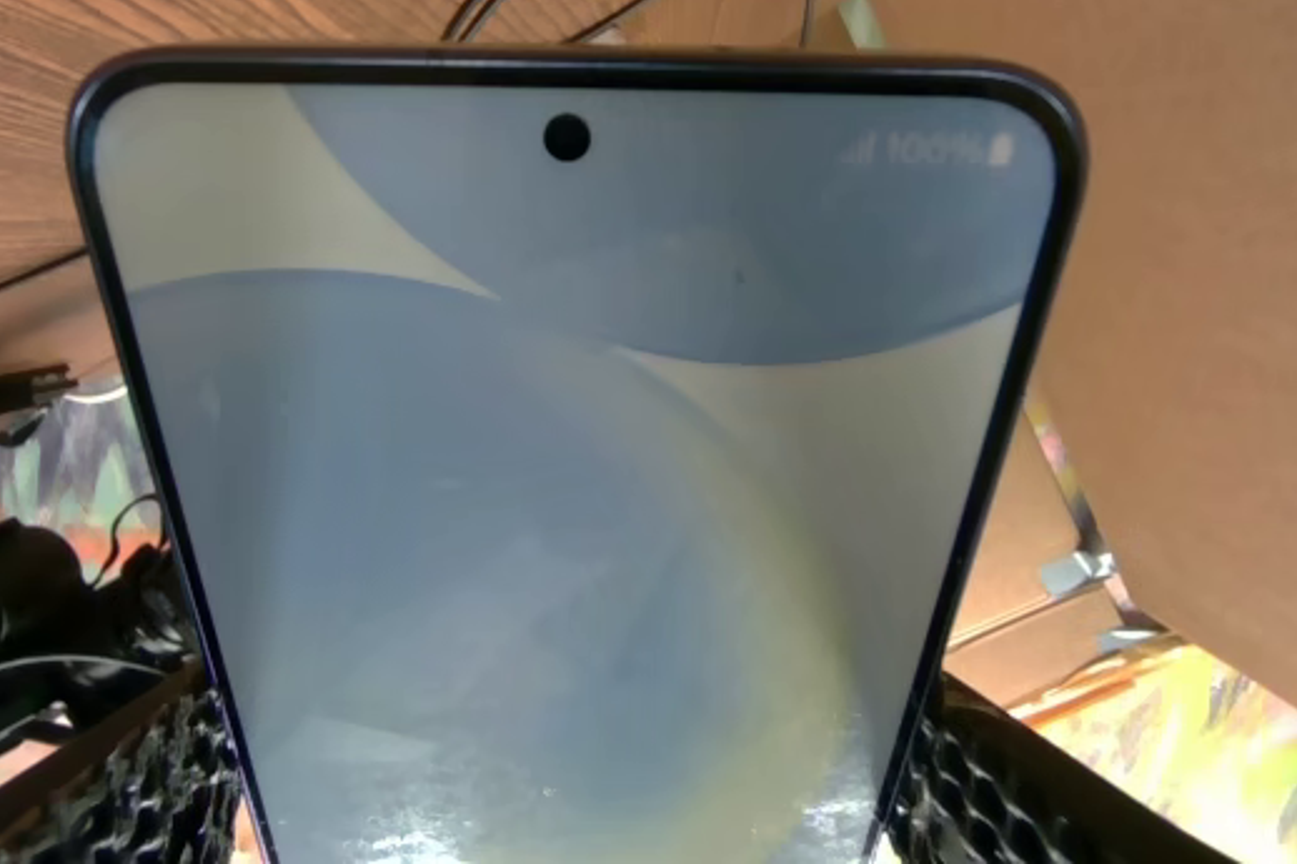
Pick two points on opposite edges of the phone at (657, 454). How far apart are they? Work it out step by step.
Physical size ≈ 7.4 cm
Edge pixels: (151, 454), (1002, 454)
Size in the image = 1002 - 151 = 851 px
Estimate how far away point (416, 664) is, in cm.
8.2
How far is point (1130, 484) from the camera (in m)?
0.827
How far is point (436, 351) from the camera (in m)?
0.067
